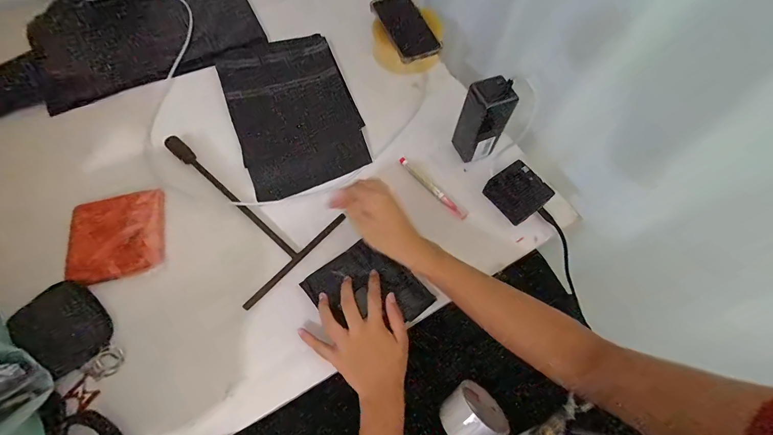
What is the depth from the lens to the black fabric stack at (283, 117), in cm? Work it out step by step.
Edge pixels: (270, 42), (312, 187)
Actual size parallel to the image plane ≈ 25.8 cm
Apparent size = √((312 − 270)² + (187 − 42)²) = 151 px
Focal length ≈ 340 px
Depth = focal length × actual size / apparent size = 340 × 25.8 / 151 = 58.1 cm
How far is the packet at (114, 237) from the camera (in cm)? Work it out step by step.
Edge pixels: (68, 238), (165, 238)
Actual size parallel to the image plane ≈ 13.4 cm
Apparent size = 165 − 68 = 97 px
Depth = focal length × actual size / apparent size = 340 × 13.4 / 97 = 47.0 cm
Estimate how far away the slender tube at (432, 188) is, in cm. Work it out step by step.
Edge pixels: (399, 158), (465, 217)
Actual size parallel to the image plane ≈ 13.7 cm
Apparent size = √((465 − 399)² + (217 − 158)²) = 89 px
Depth = focal length × actual size / apparent size = 340 × 13.7 / 89 = 52.3 cm
